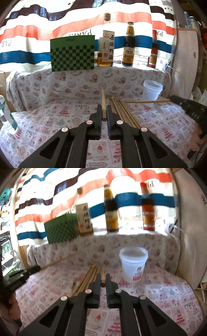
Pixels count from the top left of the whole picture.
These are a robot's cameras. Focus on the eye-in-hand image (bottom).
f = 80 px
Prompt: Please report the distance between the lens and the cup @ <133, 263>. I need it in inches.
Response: 8.4 inches

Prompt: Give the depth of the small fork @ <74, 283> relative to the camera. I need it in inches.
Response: 11.2 inches

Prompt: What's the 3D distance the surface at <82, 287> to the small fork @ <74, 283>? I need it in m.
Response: 0.051 metres

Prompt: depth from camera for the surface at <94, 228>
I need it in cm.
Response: 42.8 centimetres

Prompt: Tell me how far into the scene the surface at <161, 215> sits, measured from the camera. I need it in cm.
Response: 24.9 centimetres

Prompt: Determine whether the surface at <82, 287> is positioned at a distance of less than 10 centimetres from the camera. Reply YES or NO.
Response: NO

